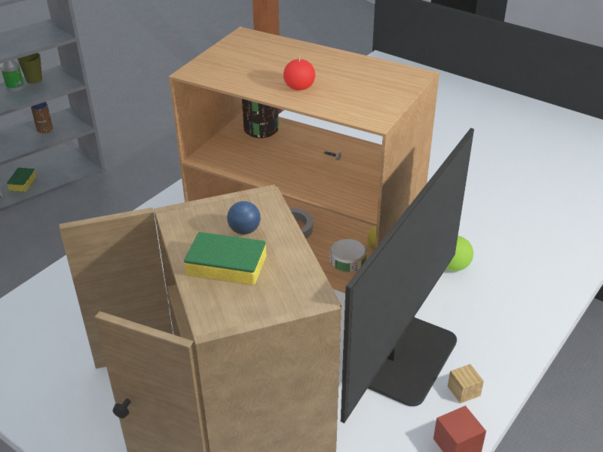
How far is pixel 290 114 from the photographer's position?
2.339 metres

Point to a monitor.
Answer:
[402,294]

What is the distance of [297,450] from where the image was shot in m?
1.348

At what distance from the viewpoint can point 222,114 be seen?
183.8 centimetres

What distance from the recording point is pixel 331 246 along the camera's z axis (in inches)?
70.44

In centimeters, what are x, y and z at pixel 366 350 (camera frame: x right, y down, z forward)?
(11.2, 21.4, 132.2)

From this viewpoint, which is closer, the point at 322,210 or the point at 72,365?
the point at 72,365

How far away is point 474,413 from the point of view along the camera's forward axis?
1.459 m

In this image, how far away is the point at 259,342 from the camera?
1.152 m

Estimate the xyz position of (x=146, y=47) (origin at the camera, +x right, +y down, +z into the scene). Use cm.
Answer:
(-85.0, -98.3, 423.0)

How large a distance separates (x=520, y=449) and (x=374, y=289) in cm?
117.2

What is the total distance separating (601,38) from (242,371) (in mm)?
2971

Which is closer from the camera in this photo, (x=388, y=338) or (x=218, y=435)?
(x=218, y=435)

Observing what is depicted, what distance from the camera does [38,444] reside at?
1412 mm

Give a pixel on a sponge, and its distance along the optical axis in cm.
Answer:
(225, 258), 121.2 cm

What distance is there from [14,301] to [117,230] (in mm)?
490

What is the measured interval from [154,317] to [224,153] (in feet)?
1.464

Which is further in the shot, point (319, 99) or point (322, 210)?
point (322, 210)

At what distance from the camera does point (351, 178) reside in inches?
66.49
